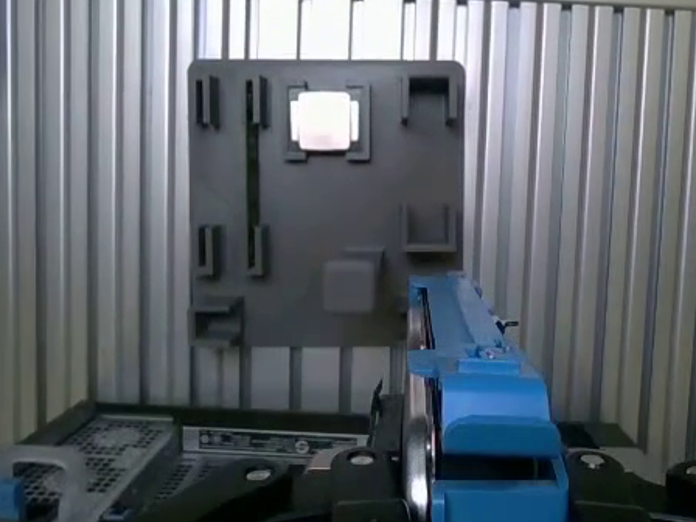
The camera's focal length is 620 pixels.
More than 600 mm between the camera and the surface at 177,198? no
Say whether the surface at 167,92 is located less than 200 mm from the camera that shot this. no
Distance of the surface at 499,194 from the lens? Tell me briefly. Close to 467 mm.
